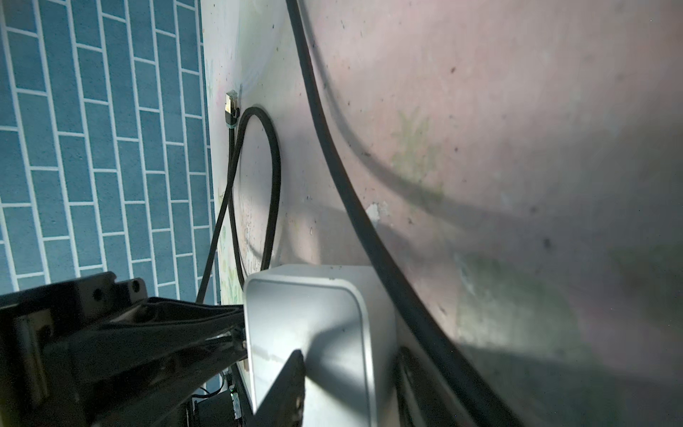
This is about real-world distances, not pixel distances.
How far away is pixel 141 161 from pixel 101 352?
22.97 inches

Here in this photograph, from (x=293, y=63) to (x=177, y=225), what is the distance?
22.71 inches

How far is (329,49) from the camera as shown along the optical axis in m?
0.122

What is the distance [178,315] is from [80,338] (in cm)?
4.9

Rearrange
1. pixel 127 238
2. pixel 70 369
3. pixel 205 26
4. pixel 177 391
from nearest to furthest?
pixel 70 369 → pixel 177 391 → pixel 205 26 → pixel 127 238

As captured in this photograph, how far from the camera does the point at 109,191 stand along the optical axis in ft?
1.653

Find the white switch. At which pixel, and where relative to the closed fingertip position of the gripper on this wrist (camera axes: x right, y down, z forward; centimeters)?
[307, 317], offset (-1.4, -1.6, -0.2)

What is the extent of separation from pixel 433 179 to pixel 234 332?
5.05 inches

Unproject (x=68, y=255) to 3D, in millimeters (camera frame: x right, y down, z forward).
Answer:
(-559, 60, 482)

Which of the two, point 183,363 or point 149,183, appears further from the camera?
point 149,183

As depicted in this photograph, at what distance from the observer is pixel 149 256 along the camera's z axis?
0.559m

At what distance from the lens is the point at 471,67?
67 millimetres

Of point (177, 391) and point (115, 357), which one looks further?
point (177, 391)

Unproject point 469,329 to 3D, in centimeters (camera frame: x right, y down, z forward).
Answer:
(3.7, 3.0, 7.3)

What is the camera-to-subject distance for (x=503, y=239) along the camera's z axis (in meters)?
0.064

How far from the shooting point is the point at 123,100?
498 millimetres

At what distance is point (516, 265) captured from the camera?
61mm

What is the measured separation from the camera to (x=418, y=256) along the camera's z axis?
3.40 inches
